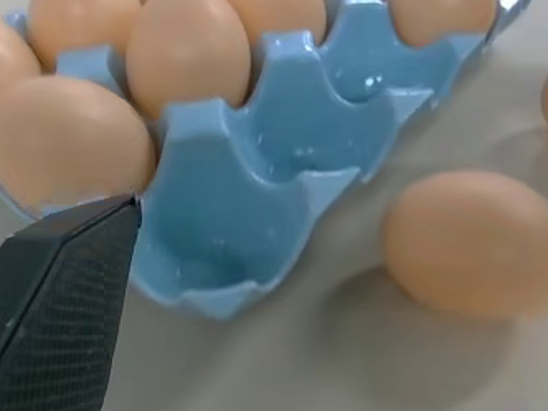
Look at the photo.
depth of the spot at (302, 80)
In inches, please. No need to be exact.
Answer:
Approximately 8 inches.
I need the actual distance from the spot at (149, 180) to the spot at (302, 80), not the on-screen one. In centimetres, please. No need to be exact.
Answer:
Approximately 6 centimetres.
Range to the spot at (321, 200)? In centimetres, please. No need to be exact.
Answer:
Approximately 17 centimetres.
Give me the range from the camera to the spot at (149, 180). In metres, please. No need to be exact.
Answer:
Approximately 0.18 metres.
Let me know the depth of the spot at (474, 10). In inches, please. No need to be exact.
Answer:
Approximately 9 inches.
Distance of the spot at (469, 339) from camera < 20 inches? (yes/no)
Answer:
Yes.
